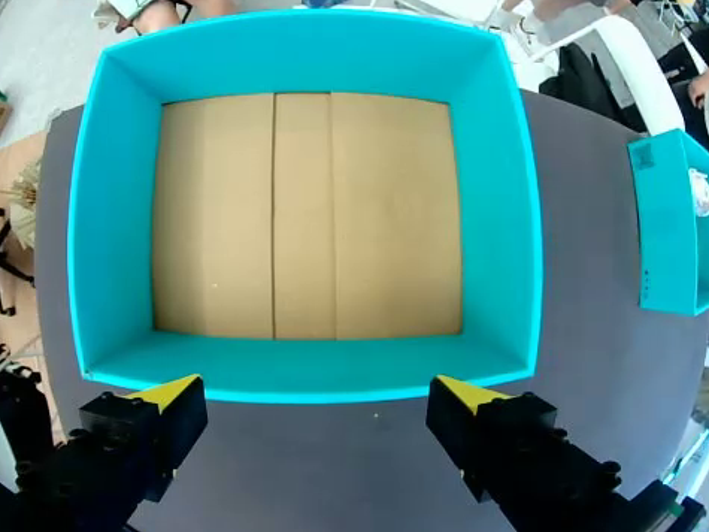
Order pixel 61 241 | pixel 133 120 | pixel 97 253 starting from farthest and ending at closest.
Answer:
1. pixel 61 241
2. pixel 133 120
3. pixel 97 253

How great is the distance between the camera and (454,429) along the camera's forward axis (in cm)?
8.8

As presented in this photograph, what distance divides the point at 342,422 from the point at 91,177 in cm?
36.7

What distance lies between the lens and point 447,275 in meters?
0.349

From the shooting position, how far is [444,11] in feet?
3.215

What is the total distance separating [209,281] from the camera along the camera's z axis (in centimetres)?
31.6

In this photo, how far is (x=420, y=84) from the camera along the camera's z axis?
12.16 inches

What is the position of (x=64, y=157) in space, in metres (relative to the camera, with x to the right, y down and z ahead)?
(-0.409, -0.157, 0.288)

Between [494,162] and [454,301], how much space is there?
16.1 centimetres

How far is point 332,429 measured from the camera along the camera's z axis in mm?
341

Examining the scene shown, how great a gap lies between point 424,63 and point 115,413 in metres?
0.347

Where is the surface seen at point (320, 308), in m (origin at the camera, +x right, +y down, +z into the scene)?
(-0.036, 0.045, 0.331)

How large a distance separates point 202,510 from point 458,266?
1.618 feet

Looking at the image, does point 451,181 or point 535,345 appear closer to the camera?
point 535,345

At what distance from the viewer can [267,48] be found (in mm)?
233

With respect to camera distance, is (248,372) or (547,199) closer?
(248,372)

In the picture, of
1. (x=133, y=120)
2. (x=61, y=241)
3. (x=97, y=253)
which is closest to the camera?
(x=97, y=253)

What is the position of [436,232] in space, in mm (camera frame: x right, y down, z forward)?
(93, -37, 347)

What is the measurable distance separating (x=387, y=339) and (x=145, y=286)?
0.899 ft

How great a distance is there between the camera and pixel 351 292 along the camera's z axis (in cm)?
33.5

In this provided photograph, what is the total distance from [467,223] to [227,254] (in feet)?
0.868

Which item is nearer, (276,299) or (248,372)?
(248,372)

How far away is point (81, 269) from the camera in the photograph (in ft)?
0.599
